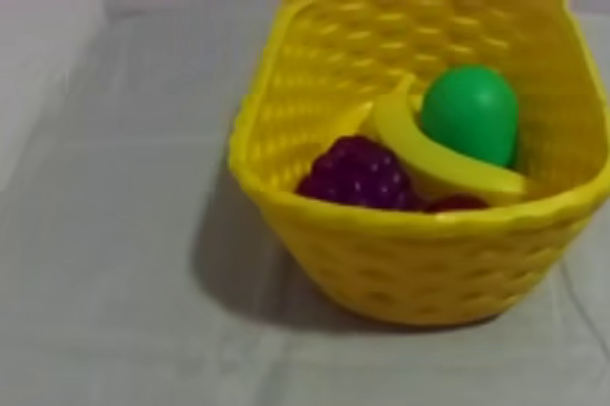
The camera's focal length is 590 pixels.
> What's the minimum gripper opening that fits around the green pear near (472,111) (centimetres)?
About 6.5 centimetres.
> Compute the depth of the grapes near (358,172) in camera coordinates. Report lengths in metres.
About 0.322 metres.
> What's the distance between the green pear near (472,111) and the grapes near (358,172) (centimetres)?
About 9.8 centimetres.
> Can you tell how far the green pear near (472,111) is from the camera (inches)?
About 14.4 inches.
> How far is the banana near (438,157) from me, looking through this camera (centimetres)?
About 36.1 centimetres.
